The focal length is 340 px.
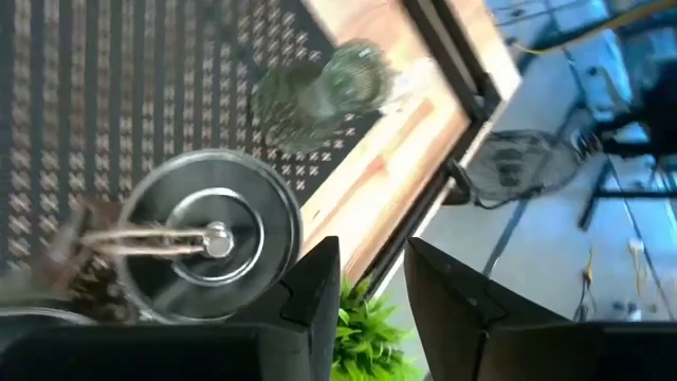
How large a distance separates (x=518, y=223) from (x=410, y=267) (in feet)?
7.74

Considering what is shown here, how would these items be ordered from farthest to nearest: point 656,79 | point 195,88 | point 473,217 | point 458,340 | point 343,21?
point 656,79 > point 473,217 > point 343,21 > point 195,88 > point 458,340

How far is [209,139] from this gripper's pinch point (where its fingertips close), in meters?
0.17

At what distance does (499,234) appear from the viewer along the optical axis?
81.17 inches

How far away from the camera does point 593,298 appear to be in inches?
107.03

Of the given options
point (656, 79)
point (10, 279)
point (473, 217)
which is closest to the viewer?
point (10, 279)

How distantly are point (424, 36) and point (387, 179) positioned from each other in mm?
237

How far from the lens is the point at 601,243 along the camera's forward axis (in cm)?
281.0

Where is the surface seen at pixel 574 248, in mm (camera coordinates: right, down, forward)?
(1743, 436, 2576)

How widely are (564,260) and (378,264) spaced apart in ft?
8.48

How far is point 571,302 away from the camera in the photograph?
8.288 feet

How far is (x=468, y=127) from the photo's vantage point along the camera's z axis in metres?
0.59

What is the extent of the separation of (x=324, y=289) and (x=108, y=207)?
0.18 meters

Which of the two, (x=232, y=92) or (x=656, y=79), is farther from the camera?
(x=656, y=79)

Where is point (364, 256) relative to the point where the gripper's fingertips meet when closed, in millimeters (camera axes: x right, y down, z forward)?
(16, 71, 355)

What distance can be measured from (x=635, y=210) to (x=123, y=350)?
4.11 meters

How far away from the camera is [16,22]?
0.577 feet

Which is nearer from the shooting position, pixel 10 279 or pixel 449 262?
pixel 449 262

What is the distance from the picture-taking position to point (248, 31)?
9.59 inches

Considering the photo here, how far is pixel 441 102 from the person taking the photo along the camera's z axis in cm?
55.7

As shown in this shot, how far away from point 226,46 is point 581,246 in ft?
10.19

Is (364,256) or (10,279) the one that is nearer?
(10,279)

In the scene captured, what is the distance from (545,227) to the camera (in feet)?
7.72

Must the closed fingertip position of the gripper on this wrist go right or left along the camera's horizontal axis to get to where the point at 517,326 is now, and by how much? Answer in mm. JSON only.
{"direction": "right", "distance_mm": 17}

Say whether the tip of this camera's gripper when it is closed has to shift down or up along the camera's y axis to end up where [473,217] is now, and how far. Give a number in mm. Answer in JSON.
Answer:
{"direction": "down", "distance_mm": 132}

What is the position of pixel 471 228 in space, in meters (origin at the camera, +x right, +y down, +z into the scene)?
(0.704, 0.208, 1.907)

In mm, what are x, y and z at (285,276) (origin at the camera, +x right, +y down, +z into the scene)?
(-13, 19, 76)
